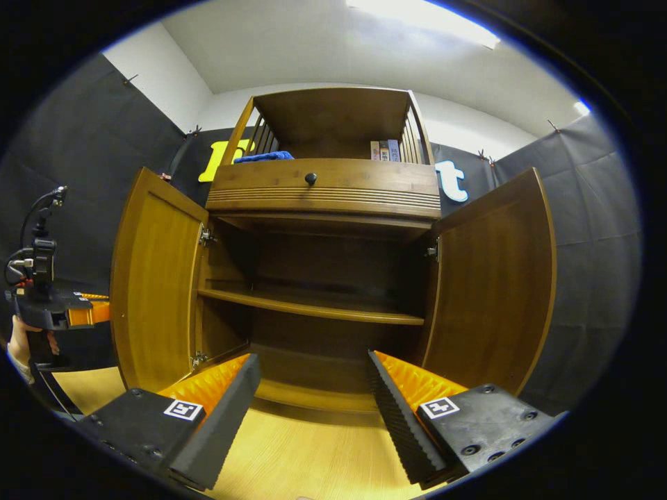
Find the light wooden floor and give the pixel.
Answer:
(296, 452)

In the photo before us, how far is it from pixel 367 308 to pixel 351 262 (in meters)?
0.282

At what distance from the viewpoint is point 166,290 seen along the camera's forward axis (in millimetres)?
350

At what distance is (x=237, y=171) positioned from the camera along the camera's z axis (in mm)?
519

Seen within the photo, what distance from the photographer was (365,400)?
45.0cm

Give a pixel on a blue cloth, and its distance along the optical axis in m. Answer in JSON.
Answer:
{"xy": [264, 157], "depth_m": 0.567}

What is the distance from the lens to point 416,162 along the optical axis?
630 mm

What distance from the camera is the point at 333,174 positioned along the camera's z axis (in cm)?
48.6

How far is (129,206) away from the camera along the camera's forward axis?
0.799ft

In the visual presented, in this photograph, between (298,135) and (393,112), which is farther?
(298,135)

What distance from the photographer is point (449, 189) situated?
3.371 ft

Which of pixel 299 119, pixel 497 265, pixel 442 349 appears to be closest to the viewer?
pixel 497 265

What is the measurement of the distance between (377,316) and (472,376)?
25.8cm

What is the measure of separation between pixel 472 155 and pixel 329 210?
4.176 feet

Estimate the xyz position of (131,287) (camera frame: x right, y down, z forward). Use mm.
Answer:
(-337, 70, 254)

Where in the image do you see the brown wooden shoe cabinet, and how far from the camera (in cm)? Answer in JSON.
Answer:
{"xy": [324, 187], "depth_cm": 48.0}

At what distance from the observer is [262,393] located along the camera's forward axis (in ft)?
1.445

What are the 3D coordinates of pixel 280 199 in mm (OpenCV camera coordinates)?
(-119, -130, 483)

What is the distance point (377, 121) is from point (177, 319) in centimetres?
102.8
